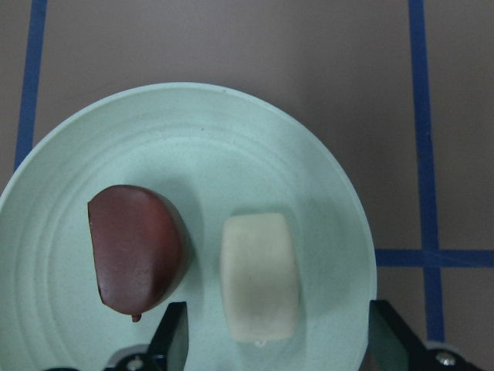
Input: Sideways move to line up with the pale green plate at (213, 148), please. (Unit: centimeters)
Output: left 3.3
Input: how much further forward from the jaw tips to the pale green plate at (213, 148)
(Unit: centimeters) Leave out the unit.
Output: 5.6
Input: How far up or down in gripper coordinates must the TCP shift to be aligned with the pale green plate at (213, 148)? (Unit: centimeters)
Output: up 7.4
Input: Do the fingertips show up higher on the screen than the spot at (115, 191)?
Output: no
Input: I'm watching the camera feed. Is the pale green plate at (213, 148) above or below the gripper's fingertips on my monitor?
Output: above
